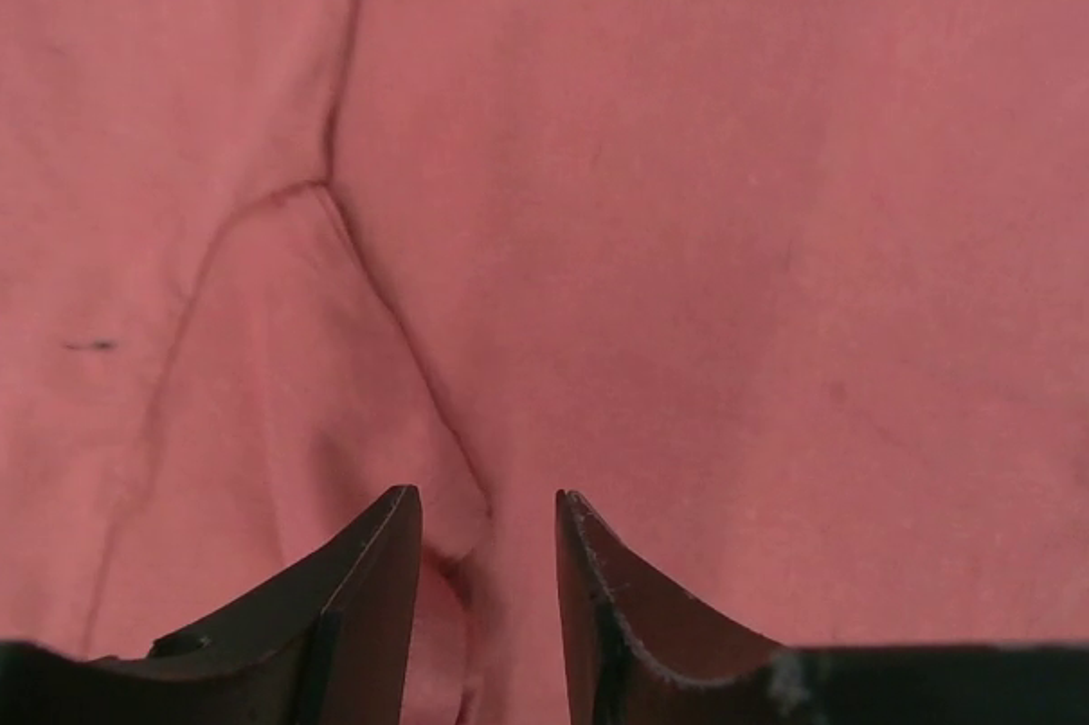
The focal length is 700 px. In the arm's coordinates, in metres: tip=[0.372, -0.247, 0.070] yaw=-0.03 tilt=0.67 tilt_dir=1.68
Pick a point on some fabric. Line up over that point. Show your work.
Fabric: at (695, 236)
Where the gripper would land: (514, 434)
Offset right in the image ≈ 0.048 m
Offset up in the image ≈ 0.056 m
Image right, in the arm's axes = (cos(yaw), sin(yaw)) = (cos(-0.03), sin(-0.03)) = (1.000, -0.030)
Image up, in the arm's axes = (-sin(yaw), cos(yaw)) = (0.030, 1.000)
Move = offset right × image right + offset up × image up = 0.048 × (1.000, -0.030) + 0.056 × (0.030, 1.000) = (0.050, 0.055) m
Goal = tip + move = (0.372, -0.247) + (0.050, 0.055) = (0.422, -0.192) m
Length of the move = √(0.050² + 0.055²) = 0.074 m
Lined up before the move (within 0.02 m)? 0.074 ≥ 0.02, so no
